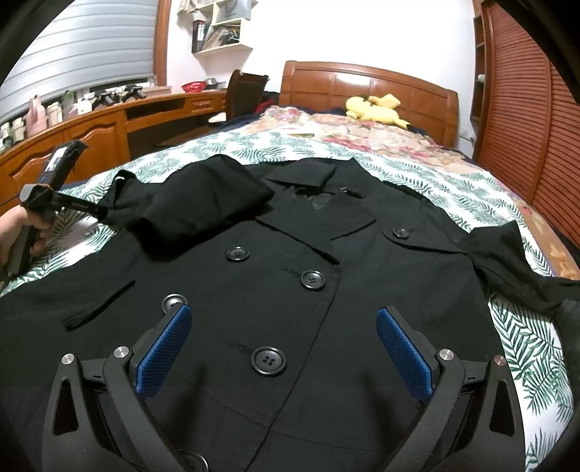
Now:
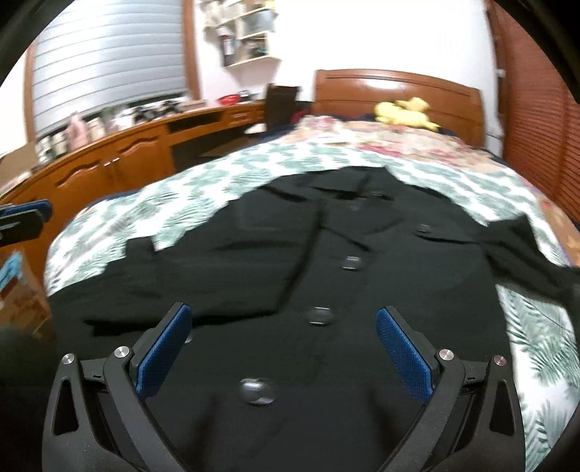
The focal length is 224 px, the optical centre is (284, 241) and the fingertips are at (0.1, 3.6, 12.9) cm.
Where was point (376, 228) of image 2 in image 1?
[347, 232]
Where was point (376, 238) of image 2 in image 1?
[345, 245]
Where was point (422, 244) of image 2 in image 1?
[401, 252]
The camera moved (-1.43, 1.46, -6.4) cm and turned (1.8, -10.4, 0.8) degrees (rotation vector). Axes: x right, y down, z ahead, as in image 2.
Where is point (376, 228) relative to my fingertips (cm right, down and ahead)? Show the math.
Match in image 1: (347, 232)
Lens distortion: too large to triangulate
Estimated depth ≈ 32.7 cm
Right of the camera ≈ 14.4 cm
Down from the camera ≈ -1.9 cm
From the fingertips = (right, down, depth) - fingertips = (14.4, -1.9, 32.7) - (0.1, 3.6, 12.9) = (14.3, -5.5, 19.8) cm
If I closed now, would that point be between the fingertips? no
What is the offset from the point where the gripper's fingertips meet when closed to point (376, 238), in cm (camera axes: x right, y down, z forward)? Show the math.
Match in image 1: (345, 245)
Lens distortion: too large to triangulate
Estimated depth ≈ 30.8 cm
Right of the camera ≈ 13.6 cm
Down from the camera ≈ -0.4 cm
From the fingertips = (right, down, depth) - fingertips = (13.6, -0.4, 30.8) - (0.1, 3.6, 12.9) = (13.5, -4.0, 17.9) cm
If I closed now, would that point be between the fingertips? no
